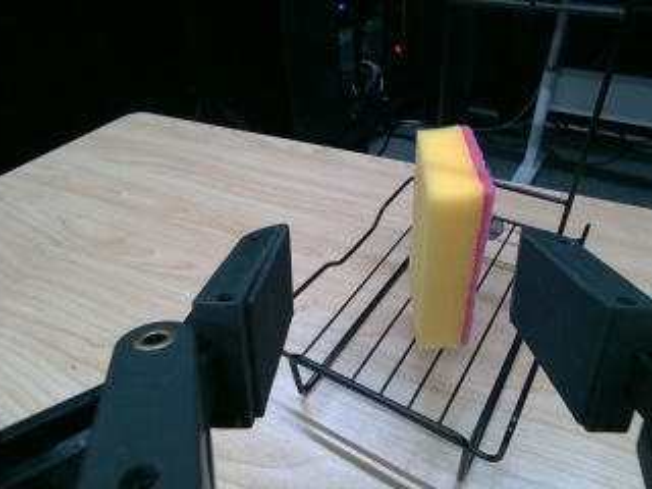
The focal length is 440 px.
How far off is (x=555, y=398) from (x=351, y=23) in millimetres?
1687

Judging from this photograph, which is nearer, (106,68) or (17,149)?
(17,149)

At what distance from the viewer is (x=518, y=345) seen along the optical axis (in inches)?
11.33

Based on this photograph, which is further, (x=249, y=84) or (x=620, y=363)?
(x=249, y=84)

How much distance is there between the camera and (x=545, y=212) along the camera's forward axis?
1.319 feet

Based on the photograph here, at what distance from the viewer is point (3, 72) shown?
105.6cm

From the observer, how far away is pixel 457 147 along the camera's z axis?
221mm

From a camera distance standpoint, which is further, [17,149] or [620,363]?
[17,149]

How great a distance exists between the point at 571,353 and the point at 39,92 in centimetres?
134.9

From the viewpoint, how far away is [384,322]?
322 mm

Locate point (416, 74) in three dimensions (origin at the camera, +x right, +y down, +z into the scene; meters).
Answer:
(0.419, -0.780, 1.997)

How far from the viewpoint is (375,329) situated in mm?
318

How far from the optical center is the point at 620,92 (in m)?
1.304

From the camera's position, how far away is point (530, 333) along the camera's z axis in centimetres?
9.2

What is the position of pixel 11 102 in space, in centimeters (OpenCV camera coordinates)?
(-72.2, -32.7, 108.2)

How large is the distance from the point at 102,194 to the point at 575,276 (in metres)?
0.528

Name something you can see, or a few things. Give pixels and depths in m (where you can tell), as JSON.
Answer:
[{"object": "sponge", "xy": [449, 239], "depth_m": 0.204}, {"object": "wire rack", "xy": [367, 306]}]

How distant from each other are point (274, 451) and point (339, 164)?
1.095 feet
